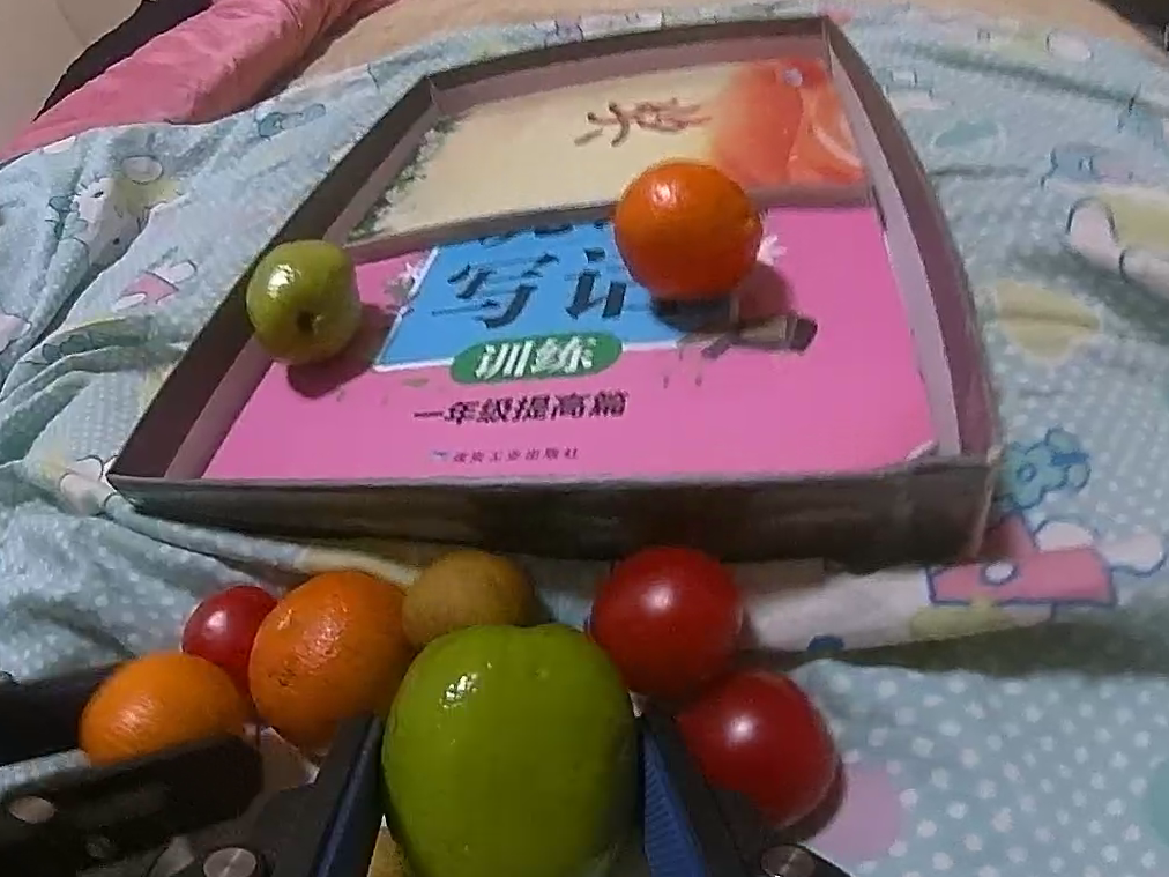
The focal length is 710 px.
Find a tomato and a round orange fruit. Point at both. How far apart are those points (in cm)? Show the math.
Tomato: at (670, 610), depth ≈ 11.7 cm
Round orange fruit: at (690, 229), depth ≈ 16.4 cm
Offset across the image ≈ 9.3 cm
Depth offset = 16.4 - 11.7 = 4.7 cm
Total distance = √(offset across the image² + depth offset²) = √(9.3² + 4.7²) = 10.4 cm
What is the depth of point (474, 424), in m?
0.188
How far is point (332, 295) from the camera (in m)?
0.211
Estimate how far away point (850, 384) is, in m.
0.153
